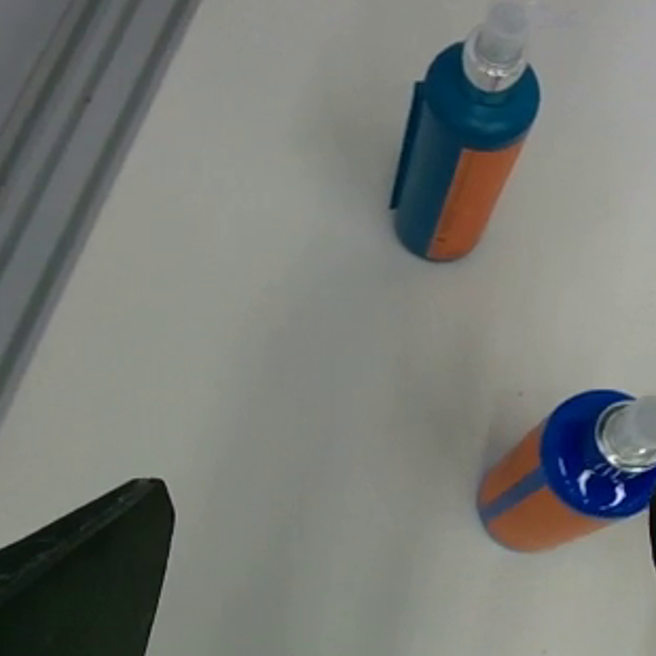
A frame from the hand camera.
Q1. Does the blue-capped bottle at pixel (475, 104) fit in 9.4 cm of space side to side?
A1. Yes

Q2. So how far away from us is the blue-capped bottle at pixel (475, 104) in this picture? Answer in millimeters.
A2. About 375 mm

